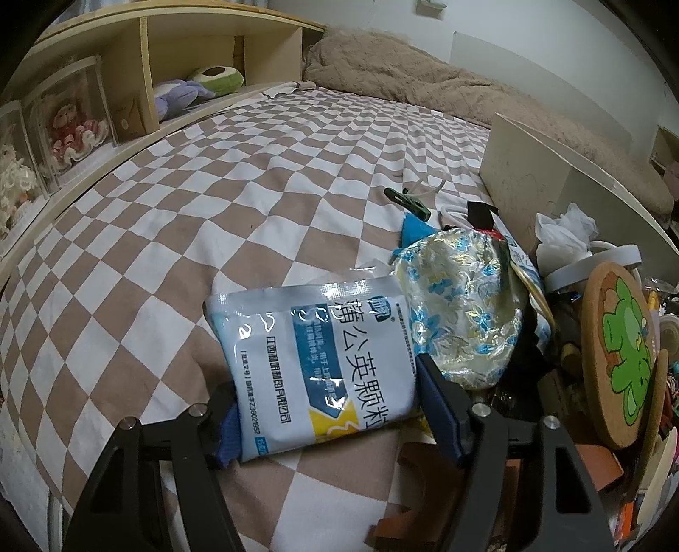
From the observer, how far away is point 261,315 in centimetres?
9.5

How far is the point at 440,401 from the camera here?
8.0cm

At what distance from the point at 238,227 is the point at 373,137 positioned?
1.039 feet

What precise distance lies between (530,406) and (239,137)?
17.74 inches

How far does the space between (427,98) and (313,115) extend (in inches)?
21.41

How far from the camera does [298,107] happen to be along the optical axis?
0.49 m

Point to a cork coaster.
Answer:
[619,357]

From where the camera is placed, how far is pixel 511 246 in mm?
127

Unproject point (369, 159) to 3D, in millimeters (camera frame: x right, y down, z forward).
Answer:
(43, -170, 306)

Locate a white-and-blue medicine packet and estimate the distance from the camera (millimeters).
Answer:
[322,365], 94 millimeters

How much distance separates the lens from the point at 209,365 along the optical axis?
11.8cm

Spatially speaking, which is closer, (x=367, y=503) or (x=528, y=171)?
(x=367, y=503)

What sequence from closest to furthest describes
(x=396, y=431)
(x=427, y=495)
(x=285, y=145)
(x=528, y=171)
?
1. (x=427, y=495)
2. (x=396, y=431)
3. (x=528, y=171)
4. (x=285, y=145)

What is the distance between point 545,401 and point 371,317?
0.400 ft

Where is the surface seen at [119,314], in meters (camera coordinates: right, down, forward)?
(-0.141, 0.015, 0.126)

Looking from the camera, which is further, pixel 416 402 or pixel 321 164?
pixel 321 164

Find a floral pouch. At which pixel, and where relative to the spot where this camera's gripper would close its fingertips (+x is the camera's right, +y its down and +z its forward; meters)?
[462,306], offset (0.065, -0.027, -0.008)

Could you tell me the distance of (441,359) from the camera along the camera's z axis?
0.385 feet

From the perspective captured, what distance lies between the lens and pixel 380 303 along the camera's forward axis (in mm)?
109

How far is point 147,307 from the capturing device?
134 millimetres
